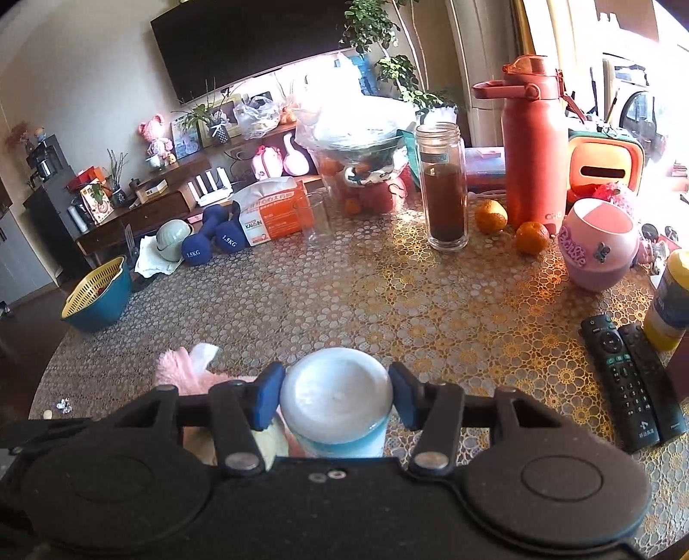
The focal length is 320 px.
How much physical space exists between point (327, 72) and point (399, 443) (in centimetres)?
186.8

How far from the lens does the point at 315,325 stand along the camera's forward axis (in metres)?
0.401

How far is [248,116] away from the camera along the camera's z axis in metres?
1.453

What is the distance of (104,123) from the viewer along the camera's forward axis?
1638 millimetres

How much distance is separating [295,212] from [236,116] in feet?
4.377

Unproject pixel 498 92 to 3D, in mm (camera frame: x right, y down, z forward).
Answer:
(200, -253, 307)

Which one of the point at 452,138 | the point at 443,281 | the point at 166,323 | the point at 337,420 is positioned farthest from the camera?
the point at 166,323

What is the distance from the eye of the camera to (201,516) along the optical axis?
40 millimetres

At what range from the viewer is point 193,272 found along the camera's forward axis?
0.586 meters

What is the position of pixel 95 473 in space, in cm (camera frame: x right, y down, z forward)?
(-4.8, 3.5, 4.2)

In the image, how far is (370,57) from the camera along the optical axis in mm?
1454

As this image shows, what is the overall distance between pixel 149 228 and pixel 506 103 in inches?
84.83

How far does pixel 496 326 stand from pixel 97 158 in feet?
9.101

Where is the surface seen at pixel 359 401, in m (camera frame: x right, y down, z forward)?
(0.008, 0.040, 0.117)

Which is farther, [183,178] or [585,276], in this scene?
[183,178]

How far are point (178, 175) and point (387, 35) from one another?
147.8 cm

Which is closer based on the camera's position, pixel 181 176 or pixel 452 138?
pixel 452 138

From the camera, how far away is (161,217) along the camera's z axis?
182.2 centimetres

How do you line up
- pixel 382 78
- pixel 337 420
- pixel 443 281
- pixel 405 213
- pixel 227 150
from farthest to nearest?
pixel 227 150, pixel 382 78, pixel 405 213, pixel 443 281, pixel 337 420

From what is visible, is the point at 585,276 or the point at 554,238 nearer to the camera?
the point at 585,276

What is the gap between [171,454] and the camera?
0.175 ft

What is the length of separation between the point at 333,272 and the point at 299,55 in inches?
63.58

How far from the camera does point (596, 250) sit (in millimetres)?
257
